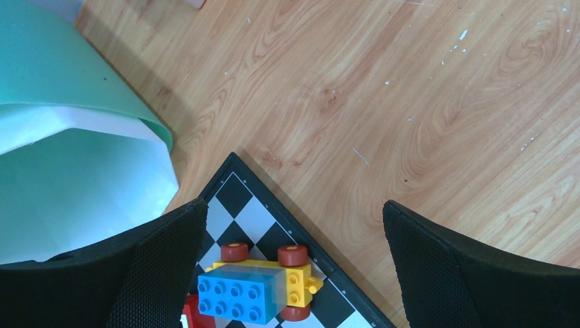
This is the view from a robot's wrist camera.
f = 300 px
### How much does the wrist need to advance for the fingertips to be even with the chessboard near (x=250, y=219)?
1) 7 centimeters
2) 13 centimeters
1

### From the wrist camera view, is the chessboard on the gripper's left side?
1) No
2) Yes
2

